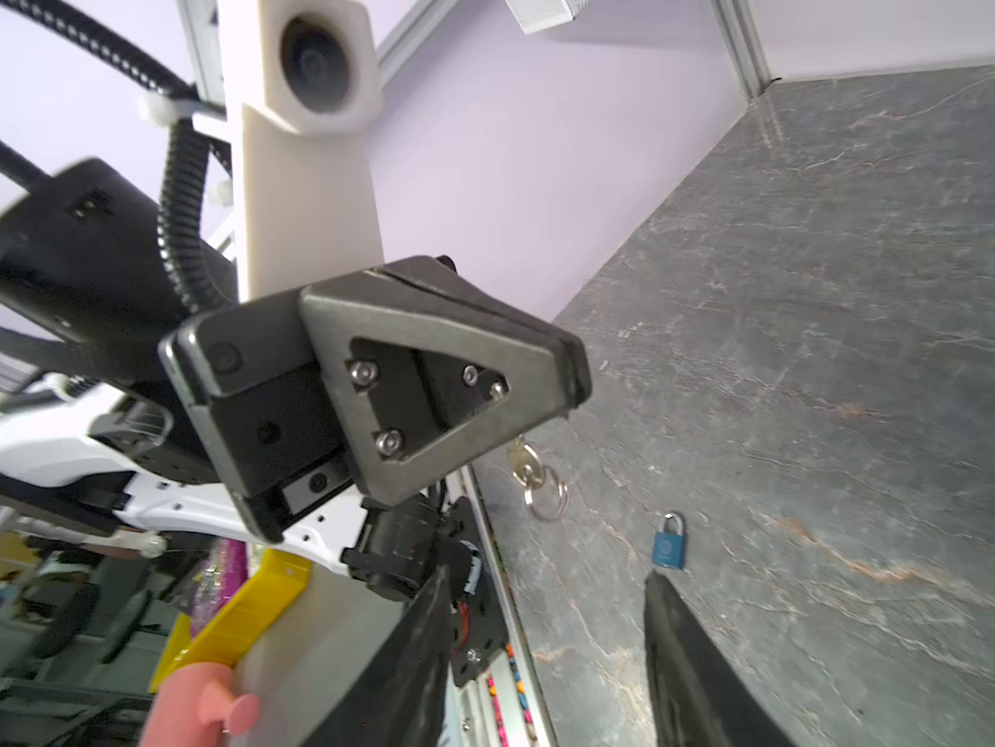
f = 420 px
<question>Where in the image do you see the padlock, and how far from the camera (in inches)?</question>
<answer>(x=668, y=549), 14 inches</answer>
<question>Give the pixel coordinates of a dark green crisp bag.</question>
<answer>The camera can't see the dark green crisp bag from here.</answer>
